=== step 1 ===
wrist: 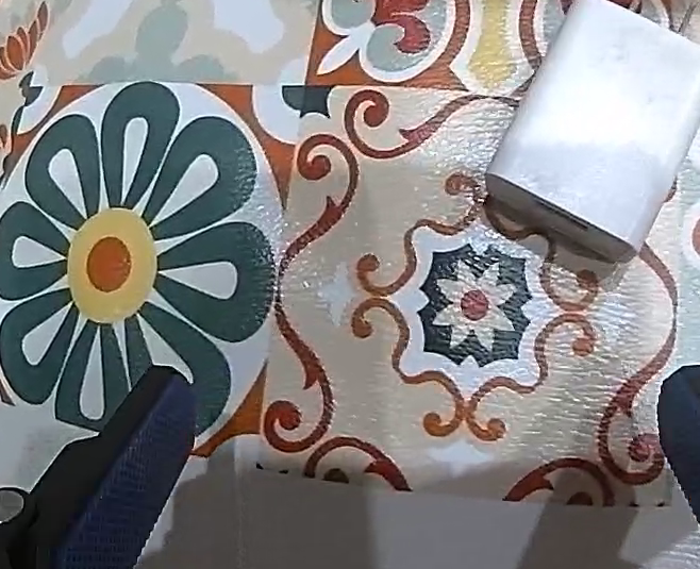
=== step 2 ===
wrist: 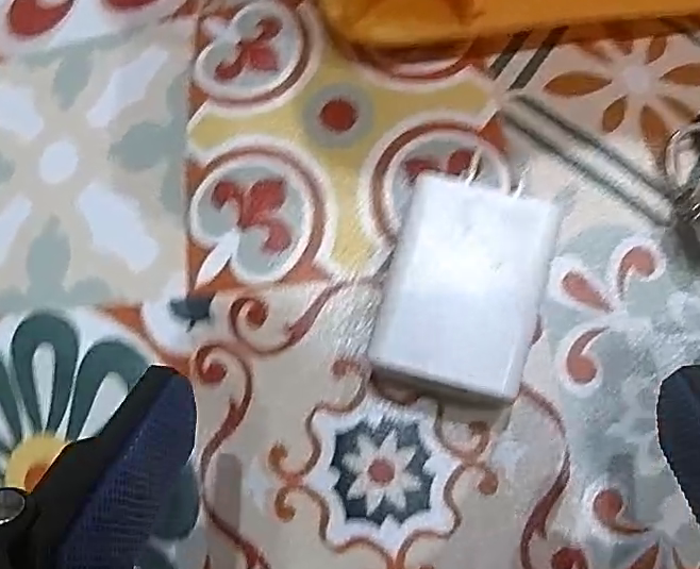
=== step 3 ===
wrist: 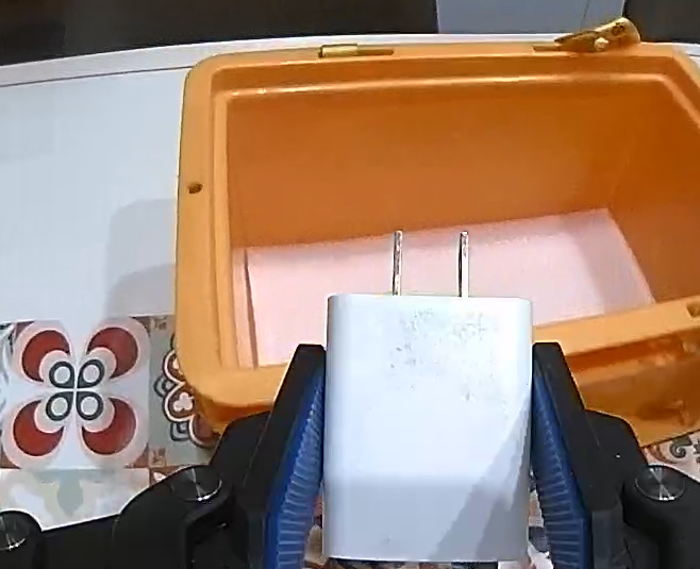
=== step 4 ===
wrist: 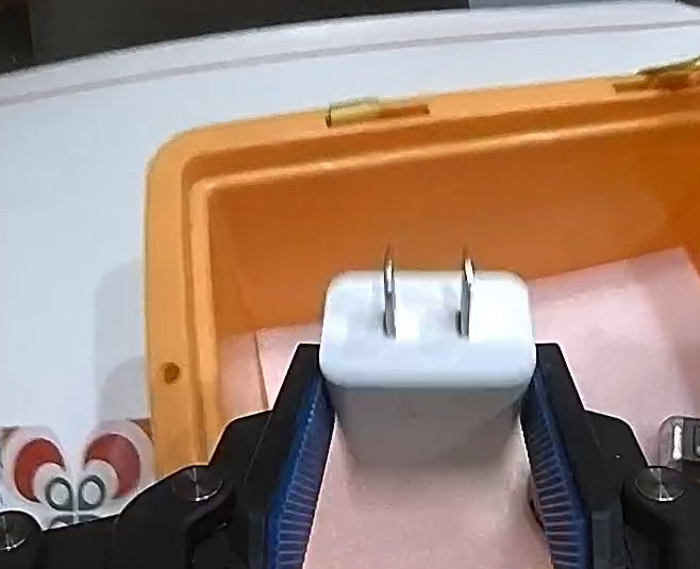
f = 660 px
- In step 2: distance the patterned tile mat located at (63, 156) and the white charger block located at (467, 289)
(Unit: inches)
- About 5.4 inches.
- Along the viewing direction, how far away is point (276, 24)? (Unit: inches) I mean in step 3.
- About 24.5 inches.
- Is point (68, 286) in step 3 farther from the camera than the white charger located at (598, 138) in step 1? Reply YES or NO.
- YES.
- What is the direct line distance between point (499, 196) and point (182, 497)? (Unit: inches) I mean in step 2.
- About 4.3 inches.
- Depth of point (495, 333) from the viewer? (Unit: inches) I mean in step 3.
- About 4.3 inches.
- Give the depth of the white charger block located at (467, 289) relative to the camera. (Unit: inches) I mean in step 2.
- About 5.7 inches.
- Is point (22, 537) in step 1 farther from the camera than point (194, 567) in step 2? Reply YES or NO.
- NO.
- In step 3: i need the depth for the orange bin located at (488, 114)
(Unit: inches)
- About 14.1 inches.
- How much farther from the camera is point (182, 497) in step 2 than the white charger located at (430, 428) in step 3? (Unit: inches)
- 2.1 inches.
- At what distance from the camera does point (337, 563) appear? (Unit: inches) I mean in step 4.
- About 11.4 inches.
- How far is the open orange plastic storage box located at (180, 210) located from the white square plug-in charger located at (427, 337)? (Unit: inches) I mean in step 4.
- About 5.6 inches.
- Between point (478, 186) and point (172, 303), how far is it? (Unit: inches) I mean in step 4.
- About 5.4 inches.
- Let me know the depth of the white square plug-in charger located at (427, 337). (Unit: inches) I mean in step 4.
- About 4.1 inches.
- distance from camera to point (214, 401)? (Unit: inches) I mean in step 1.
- About 6.0 inches.
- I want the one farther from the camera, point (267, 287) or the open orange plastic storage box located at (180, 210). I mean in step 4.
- Point (267, 287).
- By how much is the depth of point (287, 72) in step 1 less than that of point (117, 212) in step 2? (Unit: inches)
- 1.0 inches.
